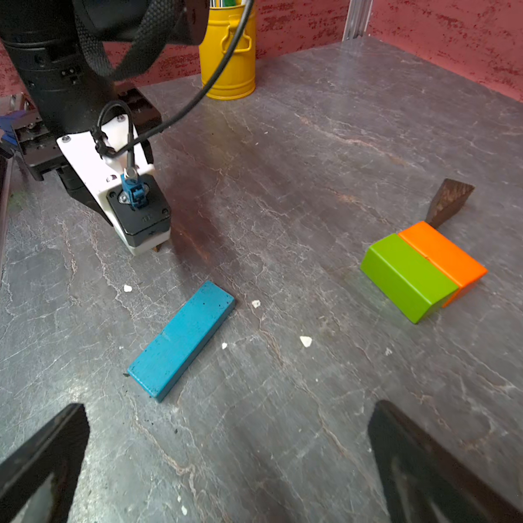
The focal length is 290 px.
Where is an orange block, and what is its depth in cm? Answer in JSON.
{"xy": [453, 262], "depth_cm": 22.8}
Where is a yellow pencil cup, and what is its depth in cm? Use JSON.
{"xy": [236, 82], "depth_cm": 46.4}
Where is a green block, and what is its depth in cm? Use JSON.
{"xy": [410, 280], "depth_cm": 22.1}
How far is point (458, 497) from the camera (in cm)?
6.2
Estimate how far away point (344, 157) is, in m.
0.369
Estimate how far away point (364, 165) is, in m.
0.357
